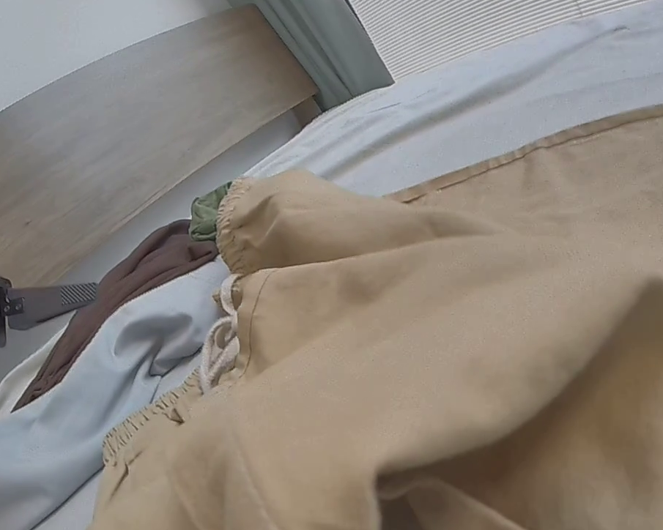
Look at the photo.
Query: Compute the depth of point (319, 87) in camera coordinates.
Result: About 1250 mm.
Query: From the camera, how far is point (234, 149)?
Result: I'd say 1090 mm.
Query: Could you work out the distance between point (32, 315) and point (404, 108)?
Result: Approximately 650 mm.
Query: Of point (32, 315) and point (121, 219), which sits deeper in the scene?
Result: Probably point (121, 219).
Query: Is point (138, 318) located more distant from the camera compared to point (474, 144)? Reply YES or NO.
Result: NO
Query: Could you check if point (404, 108) is closer to the camera than 1000 mm? Reply YES or NO.
Result: YES
